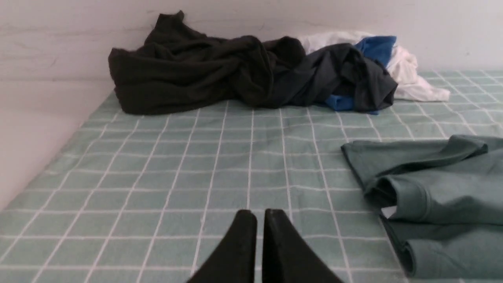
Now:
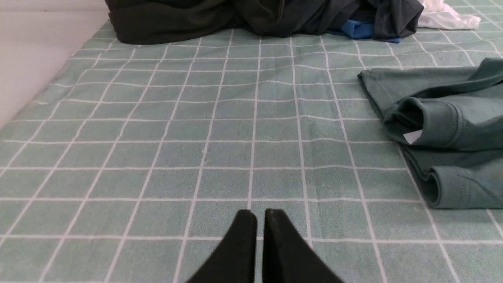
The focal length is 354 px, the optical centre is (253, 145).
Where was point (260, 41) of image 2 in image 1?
[252, 113]
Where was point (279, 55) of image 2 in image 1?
[270, 126]
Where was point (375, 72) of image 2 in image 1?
[356, 145]
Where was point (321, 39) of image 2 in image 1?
[308, 111]
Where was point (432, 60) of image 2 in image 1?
[408, 132]
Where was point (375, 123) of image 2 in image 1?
[358, 193]
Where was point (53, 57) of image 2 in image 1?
[62, 126]
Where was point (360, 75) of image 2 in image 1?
[342, 147]
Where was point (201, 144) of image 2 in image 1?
[200, 213]
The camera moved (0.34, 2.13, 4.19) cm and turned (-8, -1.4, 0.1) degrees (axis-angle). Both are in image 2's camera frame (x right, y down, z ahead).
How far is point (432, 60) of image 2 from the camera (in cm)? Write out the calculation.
In image 1: (408, 132)
Lens distortion: small
Without the rotation = (408, 132) rotated by (8, 1.4, -0.1) degrees = (421, 81)
Shift in y = 81 − 60 = 21 px
Pixels from centre = 81 − 145 = -64 px
Depth = (focal length × move down − pixels from centre × move ahead) ÷ shift = (354 × 2.13 − (-64) × 4.19) ÷ 21 = (754.02 − (-268.16)) ÷ 21 = 1022.18 ÷ 21 = 48.7 cm
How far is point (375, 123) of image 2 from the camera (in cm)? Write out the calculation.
In image 1: (358, 193)
Lens distortion: small
Without the rotation = (358, 193) rotated by (8, 1.4, -0.1) degrees = (367, 143)
Shift in y = 143 − 123 = 20 px
Pixels from centre = 143 − 145 = -2 px
Depth = (focal length × move down − pixels from centre × move ahead) ÷ shift = (354 × 2.13 − (-2) × 4.19) ÷ 20 = (754.02 − (-8.38)) ÷ 20 = 762.4 ÷ 20 = 38.1 cm
